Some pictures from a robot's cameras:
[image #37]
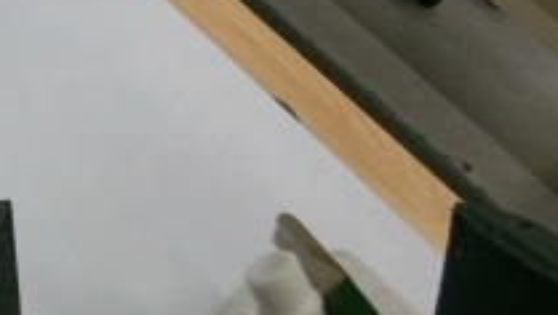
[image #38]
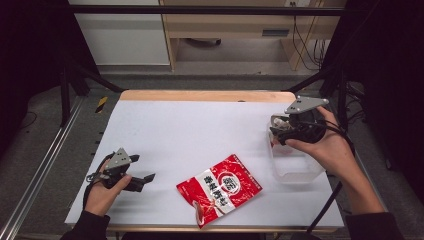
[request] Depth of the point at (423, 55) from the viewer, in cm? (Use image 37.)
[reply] 176 centimeters.
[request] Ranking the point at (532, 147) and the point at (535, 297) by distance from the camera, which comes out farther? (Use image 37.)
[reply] The point at (532, 147).
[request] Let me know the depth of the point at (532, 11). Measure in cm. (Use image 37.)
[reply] 137 centimeters.
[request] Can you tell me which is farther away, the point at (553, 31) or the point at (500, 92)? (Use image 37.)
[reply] The point at (500, 92).
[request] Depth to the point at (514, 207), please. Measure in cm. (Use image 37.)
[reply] 155 centimeters.
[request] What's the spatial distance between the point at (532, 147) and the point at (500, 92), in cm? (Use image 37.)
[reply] 19 centimeters.
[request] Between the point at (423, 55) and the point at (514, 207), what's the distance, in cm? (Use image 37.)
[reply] 49 centimeters.
